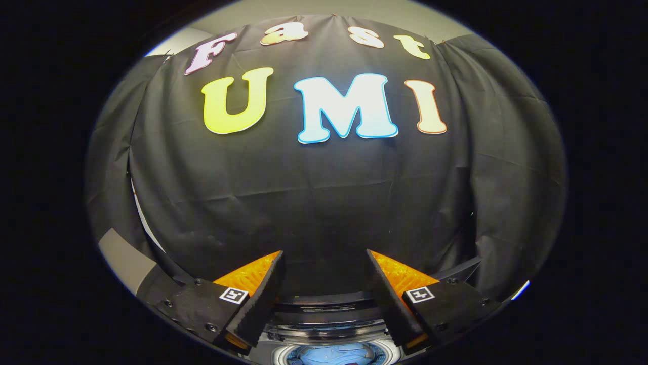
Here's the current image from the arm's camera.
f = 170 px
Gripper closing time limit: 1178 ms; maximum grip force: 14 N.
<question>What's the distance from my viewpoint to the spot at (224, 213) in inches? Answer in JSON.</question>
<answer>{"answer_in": 22.7}</answer>
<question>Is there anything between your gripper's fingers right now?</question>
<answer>No, the fingers are open and aren't holding anything.</answer>
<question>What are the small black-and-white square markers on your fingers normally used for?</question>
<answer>They let a camera track the position of the fingers.</answer>
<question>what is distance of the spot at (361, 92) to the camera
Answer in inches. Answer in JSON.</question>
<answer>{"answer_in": 19.8}</answer>
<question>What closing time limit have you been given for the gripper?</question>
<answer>1178 ms</answer>
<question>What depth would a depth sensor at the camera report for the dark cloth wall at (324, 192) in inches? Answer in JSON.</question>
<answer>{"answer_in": 23.4}</answer>
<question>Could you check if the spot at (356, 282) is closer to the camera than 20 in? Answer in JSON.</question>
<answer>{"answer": false}</answer>
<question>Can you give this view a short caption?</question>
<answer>Open gripper facing colourful letters on black cloth</answer>
